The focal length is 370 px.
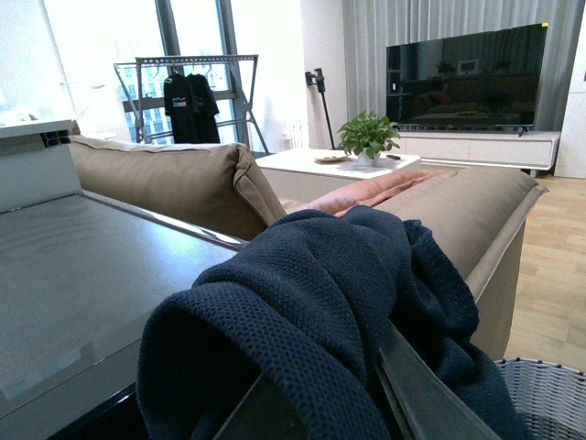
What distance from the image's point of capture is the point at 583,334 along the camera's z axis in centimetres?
148.2

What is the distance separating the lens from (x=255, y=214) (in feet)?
2.285

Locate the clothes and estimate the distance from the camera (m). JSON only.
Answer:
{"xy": [311, 293], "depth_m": 0.068}

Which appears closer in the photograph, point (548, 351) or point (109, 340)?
point (109, 340)

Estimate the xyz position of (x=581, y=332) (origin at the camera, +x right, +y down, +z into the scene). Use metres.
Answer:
(1.190, 0.440, 1.489)

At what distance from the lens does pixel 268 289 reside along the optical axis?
65 millimetres

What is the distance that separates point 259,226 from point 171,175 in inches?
8.10

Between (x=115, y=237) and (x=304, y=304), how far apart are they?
384mm

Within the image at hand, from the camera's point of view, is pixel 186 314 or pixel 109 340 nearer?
pixel 186 314

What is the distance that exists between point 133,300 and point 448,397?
0.248 m

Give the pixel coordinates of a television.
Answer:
(467, 73)

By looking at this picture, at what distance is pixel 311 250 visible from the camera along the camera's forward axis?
7.8 centimetres

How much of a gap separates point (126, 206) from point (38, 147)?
0.219 meters

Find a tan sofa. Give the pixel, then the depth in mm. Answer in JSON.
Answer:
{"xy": [183, 183], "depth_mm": 705}

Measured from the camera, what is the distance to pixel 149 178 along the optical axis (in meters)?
0.767

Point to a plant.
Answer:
(369, 137)

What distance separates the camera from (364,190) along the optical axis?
109.4 cm

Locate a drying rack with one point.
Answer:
[196, 59]

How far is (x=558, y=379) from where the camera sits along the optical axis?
0.737 meters

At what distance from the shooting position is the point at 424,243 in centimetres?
10.8

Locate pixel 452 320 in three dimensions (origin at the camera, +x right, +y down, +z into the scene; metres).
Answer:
(0.046, 0.027, 0.103)

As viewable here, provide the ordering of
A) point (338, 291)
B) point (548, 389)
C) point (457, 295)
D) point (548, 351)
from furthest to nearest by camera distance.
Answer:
1. point (548, 351)
2. point (548, 389)
3. point (457, 295)
4. point (338, 291)
